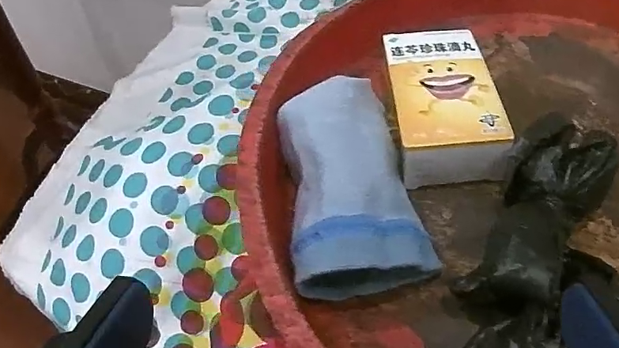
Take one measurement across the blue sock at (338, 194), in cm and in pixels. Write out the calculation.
Actual span ≈ 9.2 cm
Opposite edges: (301, 92), (375, 294)
Span in the image = sqrt((375 - 301)^2 + (294 - 92)^2) = 215 px
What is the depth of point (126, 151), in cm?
40.5
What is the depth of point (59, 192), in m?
0.416
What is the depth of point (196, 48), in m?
0.579
